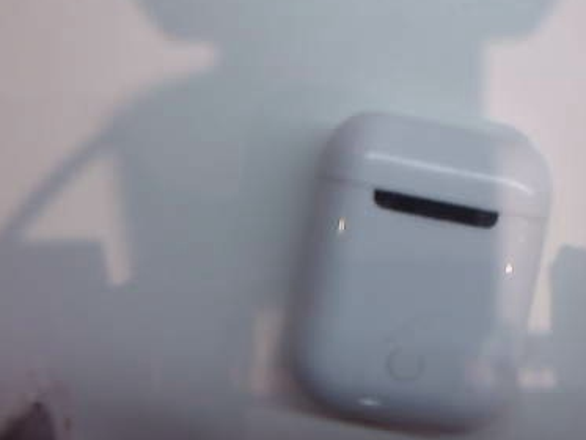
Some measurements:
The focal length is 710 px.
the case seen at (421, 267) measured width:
43 mm
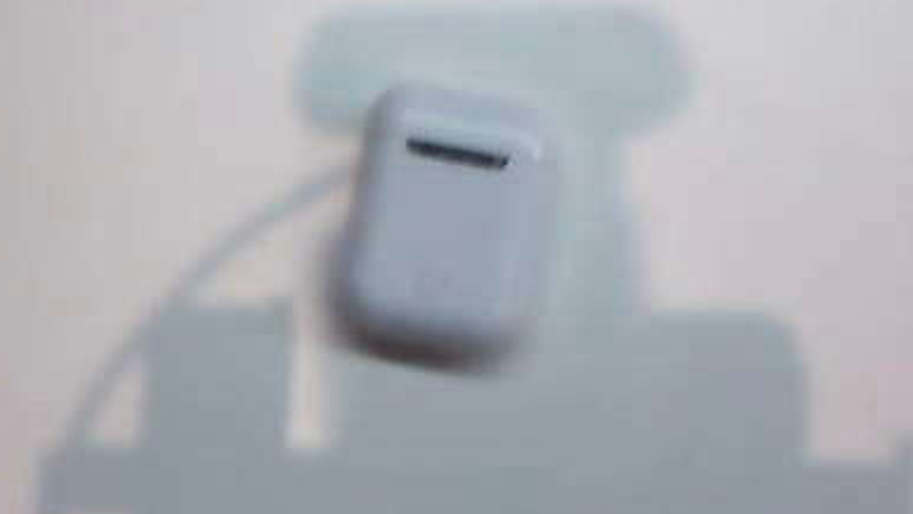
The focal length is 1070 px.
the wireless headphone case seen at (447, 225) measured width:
43 mm
